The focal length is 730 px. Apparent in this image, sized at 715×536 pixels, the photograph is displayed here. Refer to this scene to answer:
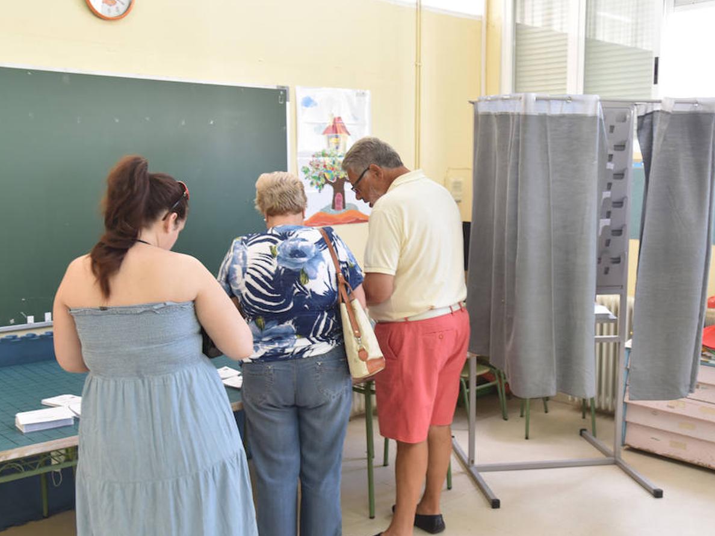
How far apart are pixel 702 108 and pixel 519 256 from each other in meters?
0.95

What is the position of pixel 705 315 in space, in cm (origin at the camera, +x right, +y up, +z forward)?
(153, -21, 320)

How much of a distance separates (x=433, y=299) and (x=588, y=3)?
2.56 meters

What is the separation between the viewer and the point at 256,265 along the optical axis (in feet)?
6.95

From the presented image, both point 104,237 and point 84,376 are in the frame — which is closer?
point 104,237

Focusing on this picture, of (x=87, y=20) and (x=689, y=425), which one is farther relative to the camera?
(x=689, y=425)

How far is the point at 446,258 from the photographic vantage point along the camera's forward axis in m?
2.56

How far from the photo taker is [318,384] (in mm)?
2224

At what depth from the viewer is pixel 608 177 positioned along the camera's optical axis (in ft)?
10.5

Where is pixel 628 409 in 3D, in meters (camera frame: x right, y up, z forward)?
(1.38, -0.72, 3.70)

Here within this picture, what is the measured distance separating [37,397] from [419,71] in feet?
9.07

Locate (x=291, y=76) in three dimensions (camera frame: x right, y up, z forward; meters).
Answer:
(-0.33, 0.96, 3.64)

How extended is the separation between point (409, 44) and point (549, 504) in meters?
2.57

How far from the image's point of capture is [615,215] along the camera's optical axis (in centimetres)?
322

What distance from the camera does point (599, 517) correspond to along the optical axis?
302 cm

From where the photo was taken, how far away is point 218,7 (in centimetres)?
333

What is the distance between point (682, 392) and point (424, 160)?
199 centimetres

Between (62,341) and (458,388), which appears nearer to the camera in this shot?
(62,341)

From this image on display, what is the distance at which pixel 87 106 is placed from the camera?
2970mm

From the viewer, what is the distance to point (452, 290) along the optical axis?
2615 millimetres

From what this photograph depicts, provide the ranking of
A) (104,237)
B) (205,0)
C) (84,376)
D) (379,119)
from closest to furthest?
(104,237) < (84,376) < (205,0) < (379,119)

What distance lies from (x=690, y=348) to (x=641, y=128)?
0.94m

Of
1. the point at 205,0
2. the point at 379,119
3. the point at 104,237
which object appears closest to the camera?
the point at 104,237
